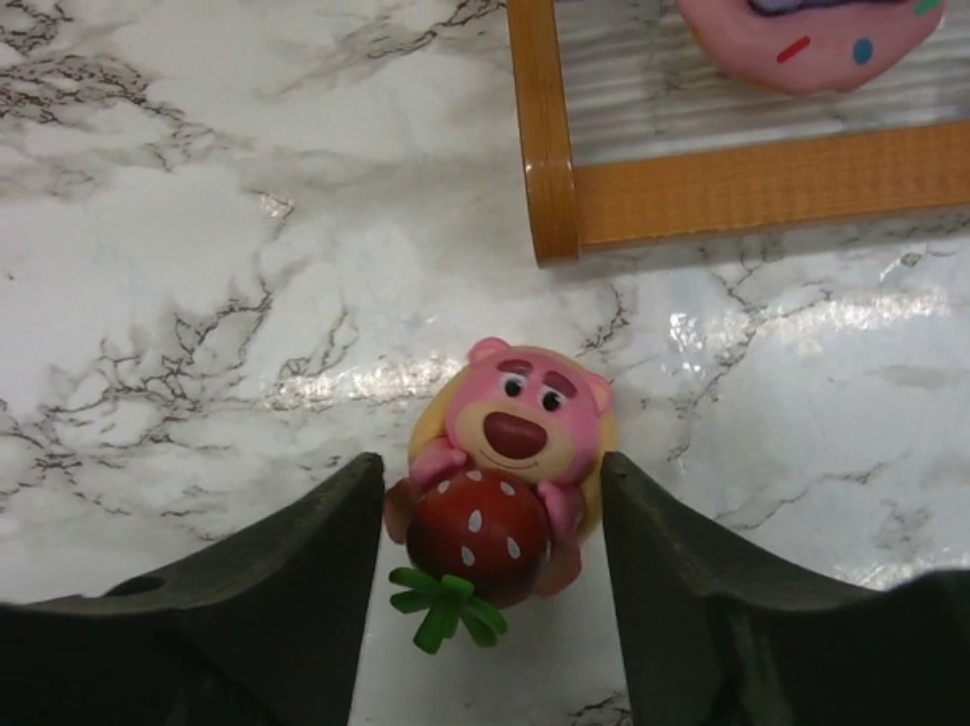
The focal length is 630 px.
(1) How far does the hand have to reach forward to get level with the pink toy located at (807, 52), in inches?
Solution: Looks like 2.5in.
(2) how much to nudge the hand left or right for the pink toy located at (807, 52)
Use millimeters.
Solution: Approximately 70mm to the right.
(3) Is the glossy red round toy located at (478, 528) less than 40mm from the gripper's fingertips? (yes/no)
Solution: Yes.
